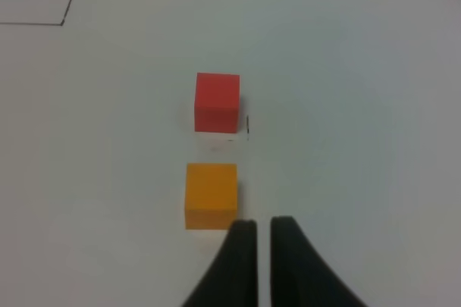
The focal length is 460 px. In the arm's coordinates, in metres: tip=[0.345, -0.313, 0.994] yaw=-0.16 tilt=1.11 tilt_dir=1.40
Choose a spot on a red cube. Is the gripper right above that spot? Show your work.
Red cube: at (216, 106)
Going straight down, the gripper lands: below the image
Error right in the image ≈ -0.013 m
Error up in the image ≈ 0.225 m
Image right, in the arm's axes = (cos(yaw), sin(yaw)) = (cos(-0.16), sin(-0.16)) = (0.987, -0.159)
Image up, in the arm's axes = (-sin(yaw), cos(yaw)) = (0.159, 0.987)
Move = error right × image right + error up × image up = -0.013 × (0.987, -0.159) + 0.225 × (0.159, 0.987) = (0.023, 0.224) m
Goal = tip + move = (0.345, -0.313) + (0.023, 0.224) = (0.368, -0.089) m
Distance to move = √(0.023² + 0.224²) = 0.225 m
Lined up (within 0.02 m)? 0.225 ≥ 0.02, so no
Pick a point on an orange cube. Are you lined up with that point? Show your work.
Orange cube: at (211, 183)
Going straight down, the gripper lands: below the image
Error right in the image ≈ -0.015 m
Error up in the image ≈ 0.147 m
Image right, in the arm's axes = (cos(yaw), sin(yaw)) = (cos(-0.16), sin(-0.16)) = (0.987, -0.159)
Image up, in the arm's axes = (-sin(yaw), cos(yaw)) = (0.159, 0.987)
Move = error right × image right + error up × image up = -0.015 × (0.987, -0.159) + 0.147 × (0.159, 0.987) = (0.009, 0.147) m
Goal = tip + move = (0.345, -0.313) + (0.009, 0.147) = (0.354, -0.166) m
Distance to move = √(0.009² + 0.147²) = 0.147 m
Lined up (within 0.02 m)? 0.147 ≥ 0.02, so no
